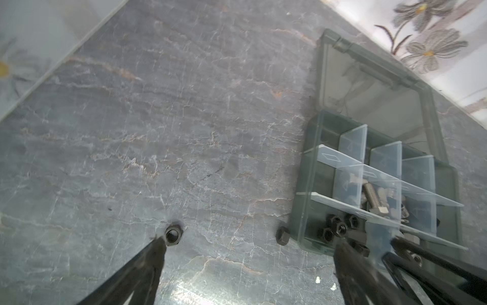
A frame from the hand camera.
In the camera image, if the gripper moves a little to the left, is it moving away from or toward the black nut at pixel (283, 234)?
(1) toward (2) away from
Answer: (2)
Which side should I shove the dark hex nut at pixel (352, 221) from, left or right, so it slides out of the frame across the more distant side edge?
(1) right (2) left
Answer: (1)
